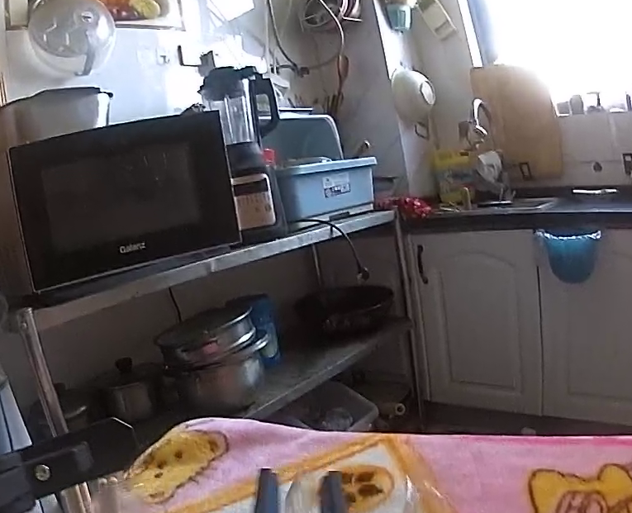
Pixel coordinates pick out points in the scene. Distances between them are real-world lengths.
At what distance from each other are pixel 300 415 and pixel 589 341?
857 millimetres

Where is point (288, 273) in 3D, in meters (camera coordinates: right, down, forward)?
(-0.093, 0.059, 1.747)

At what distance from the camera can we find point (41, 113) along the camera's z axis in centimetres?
77.9

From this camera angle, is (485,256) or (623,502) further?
(485,256)

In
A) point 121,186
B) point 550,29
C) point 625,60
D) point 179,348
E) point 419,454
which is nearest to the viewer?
point 419,454

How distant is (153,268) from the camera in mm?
932

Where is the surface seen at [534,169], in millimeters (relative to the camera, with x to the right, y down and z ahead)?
(826, -360, 1799)

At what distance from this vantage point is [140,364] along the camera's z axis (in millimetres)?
1193

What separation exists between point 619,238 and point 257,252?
943 mm

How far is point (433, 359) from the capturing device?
1641mm

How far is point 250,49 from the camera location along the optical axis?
66.23 inches

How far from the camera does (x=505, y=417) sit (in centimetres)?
151.2

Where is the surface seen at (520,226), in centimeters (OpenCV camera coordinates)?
(57.9, -10.4, 137.3)

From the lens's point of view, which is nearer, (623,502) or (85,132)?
(623,502)

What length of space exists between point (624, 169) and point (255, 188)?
134.6cm

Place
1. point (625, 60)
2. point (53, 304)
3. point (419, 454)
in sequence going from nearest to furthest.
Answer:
point (419, 454)
point (53, 304)
point (625, 60)

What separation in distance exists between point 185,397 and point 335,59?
1.36 m

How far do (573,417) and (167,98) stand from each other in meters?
1.55

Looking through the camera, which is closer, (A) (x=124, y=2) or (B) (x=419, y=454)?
(B) (x=419, y=454)

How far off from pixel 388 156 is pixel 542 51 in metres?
0.80

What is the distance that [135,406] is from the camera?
1074 millimetres

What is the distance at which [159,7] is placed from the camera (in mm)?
1397

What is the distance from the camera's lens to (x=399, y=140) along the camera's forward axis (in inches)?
72.80
